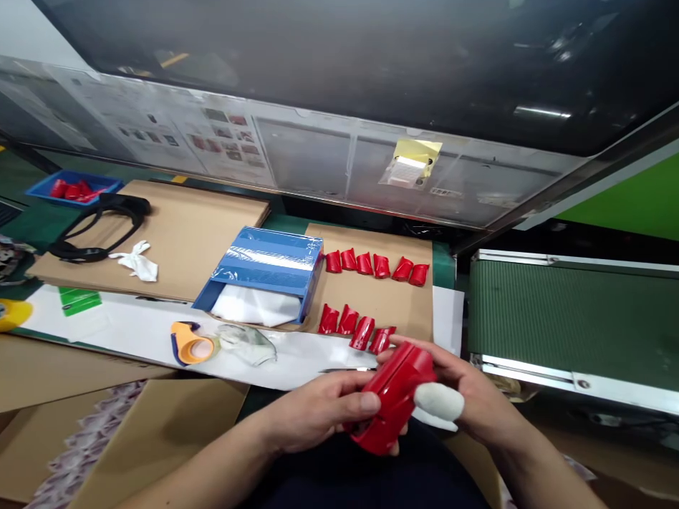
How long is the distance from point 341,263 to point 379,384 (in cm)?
57.2

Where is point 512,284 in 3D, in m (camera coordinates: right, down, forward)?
(0.434, 0.099, 0.560)

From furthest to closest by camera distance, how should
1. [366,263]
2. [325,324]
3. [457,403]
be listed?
[366,263] > [325,324] > [457,403]

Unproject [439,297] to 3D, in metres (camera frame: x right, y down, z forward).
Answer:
(0.340, 0.192, 0.767)

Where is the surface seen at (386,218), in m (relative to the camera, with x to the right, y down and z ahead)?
(0.314, -0.315, 1.505)

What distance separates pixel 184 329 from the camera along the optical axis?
1.978 feet

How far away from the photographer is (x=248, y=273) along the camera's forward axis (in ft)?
1.927

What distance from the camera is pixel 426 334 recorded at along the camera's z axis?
2.249ft

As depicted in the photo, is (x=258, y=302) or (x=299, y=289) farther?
(x=258, y=302)

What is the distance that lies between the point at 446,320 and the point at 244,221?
78.7 centimetres

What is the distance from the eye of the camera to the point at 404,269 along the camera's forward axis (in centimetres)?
75.4

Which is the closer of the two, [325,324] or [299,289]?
[299,289]

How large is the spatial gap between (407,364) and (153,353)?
0.740 m

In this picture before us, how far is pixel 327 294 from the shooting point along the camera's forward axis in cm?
72.6

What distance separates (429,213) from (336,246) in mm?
335

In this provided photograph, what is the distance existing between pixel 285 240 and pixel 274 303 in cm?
24.7

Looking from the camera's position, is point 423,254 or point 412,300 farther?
point 423,254

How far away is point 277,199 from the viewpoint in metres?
1.279

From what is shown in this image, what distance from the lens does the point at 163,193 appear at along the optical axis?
0.816m

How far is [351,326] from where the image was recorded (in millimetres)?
673

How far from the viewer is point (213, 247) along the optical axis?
71.7cm

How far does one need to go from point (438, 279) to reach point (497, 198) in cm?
38.6

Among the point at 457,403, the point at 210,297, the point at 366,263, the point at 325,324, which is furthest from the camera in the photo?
the point at 366,263
